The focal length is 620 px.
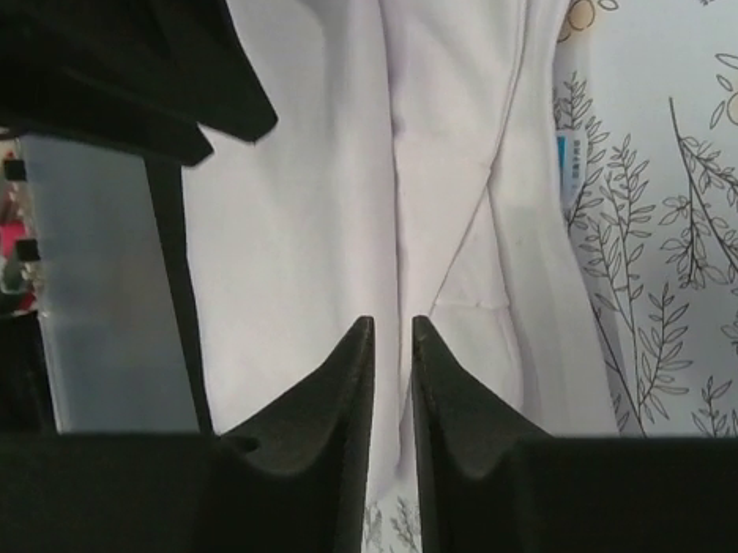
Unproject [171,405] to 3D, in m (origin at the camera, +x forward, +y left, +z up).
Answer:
(0.479, 0.149, -0.097)

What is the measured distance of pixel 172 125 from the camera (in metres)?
0.210

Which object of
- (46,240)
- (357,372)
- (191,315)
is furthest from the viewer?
(46,240)

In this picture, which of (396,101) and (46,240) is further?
(46,240)

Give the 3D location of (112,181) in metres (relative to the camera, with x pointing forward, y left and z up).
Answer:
(0.538, 0.220, 0.082)

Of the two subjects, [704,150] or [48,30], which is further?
[704,150]

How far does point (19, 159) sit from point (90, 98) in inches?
28.55

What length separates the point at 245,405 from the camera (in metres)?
0.306

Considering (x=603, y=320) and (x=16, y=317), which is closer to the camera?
(x=603, y=320)

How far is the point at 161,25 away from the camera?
0.162m

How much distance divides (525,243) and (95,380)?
553mm

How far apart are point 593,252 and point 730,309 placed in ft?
0.141

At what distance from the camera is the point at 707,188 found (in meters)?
0.161

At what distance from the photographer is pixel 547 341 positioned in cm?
20.7

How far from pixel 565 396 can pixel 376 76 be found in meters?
0.148

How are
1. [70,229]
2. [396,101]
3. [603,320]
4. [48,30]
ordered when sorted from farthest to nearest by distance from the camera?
[70,229], [396,101], [603,320], [48,30]

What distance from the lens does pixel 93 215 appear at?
1.927 ft

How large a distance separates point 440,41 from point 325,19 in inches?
2.64

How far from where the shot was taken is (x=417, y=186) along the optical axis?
0.814ft

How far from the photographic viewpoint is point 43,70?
0.181 m

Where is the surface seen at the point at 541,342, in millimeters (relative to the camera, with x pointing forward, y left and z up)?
(210, -59, -22)

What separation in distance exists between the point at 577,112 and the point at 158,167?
1.129ft

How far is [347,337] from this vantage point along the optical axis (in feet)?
0.429
